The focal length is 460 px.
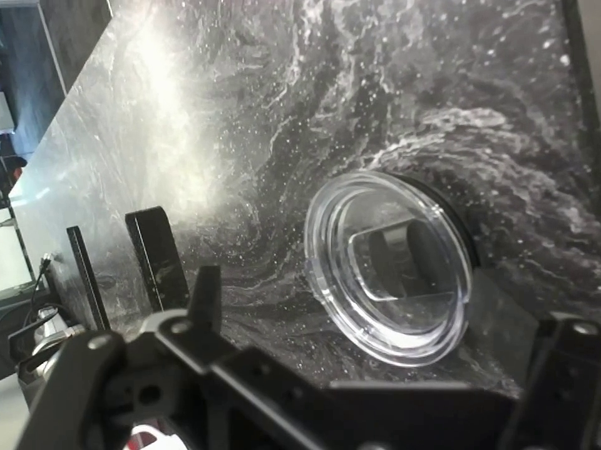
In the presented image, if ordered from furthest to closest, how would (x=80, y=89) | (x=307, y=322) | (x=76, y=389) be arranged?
(x=80, y=89), (x=307, y=322), (x=76, y=389)

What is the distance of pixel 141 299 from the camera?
62.1 centimetres

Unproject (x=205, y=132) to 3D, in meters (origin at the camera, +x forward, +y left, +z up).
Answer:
(0.329, 0.069, 0.067)

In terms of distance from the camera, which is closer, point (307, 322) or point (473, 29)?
point (473, 29)

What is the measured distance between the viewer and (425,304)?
0.713 feet

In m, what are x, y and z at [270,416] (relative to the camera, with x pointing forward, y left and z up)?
(0.080, 0.005, -0.034)

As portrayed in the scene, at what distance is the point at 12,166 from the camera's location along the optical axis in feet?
15.351

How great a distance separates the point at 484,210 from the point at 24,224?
169.7cm

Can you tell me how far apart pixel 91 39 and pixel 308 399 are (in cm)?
320.8

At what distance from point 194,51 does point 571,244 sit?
0.805ft

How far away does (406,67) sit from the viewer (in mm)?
184

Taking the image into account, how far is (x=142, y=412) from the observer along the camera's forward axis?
108 mm

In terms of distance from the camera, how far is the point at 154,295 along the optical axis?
0.575 metres

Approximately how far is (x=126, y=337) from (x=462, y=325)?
0.697m

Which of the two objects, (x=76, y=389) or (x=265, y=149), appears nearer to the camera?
(x=76, y=389)

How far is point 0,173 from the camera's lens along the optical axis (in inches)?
181.71

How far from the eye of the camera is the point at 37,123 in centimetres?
455.7

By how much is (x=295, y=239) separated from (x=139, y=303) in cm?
43.1

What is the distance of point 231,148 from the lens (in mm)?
307

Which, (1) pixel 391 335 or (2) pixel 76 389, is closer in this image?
(2) pixel 76 389

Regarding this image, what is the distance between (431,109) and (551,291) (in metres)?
0.081

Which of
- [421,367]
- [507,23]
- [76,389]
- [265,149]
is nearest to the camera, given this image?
[76,389]

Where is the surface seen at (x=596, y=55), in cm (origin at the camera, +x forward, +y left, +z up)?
(15.6, -9.5, 5.4)
